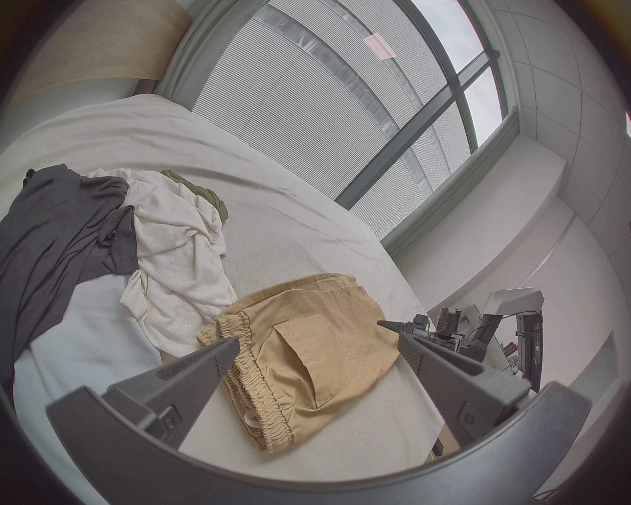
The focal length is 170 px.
Input: If I'm looking through this camera, how far away is point (254, 119)?
Output: 0.869 metres
Input: If I'm looking through this camera, how far away is point (183, 273)?
Output: 0.169 metres
Input: If I'm looking through this camera, how far away is point (344, 348)?
Output: 0.268 metres
Input: If I'm looking through this camera, how far away is point (270, 266)?
Output: 0.334 metres
Input: If I'm looking through this camera, how far away is point (424, 208)?
Output: 1.570 metres
Input: If I'm looking through this camera, how far away is point (342, 265)?
Output: 0.565 metres
